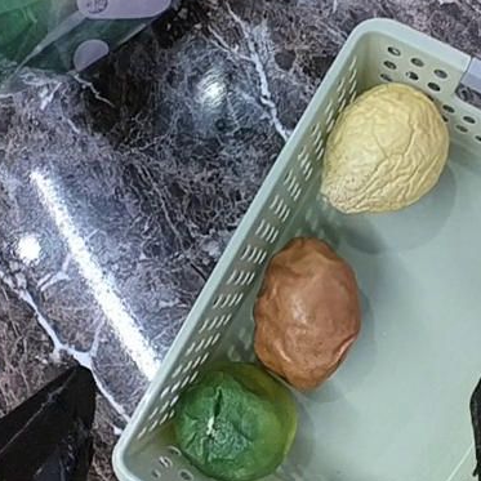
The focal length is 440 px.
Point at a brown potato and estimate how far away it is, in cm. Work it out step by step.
Location: (308, 310)
Edges: (262, 288), (354, 340)
Size in the image = sqrt((354 - 262)^2 + (340 - 288)^2) = 106 px
Real size ≈ 5.8 cm
Distance = focal length * real size / size in the image = 440 * 5.8 / 106 = 24.1 cm
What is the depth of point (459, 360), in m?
0.259
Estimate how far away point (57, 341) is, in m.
0.289
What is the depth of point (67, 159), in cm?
32.0
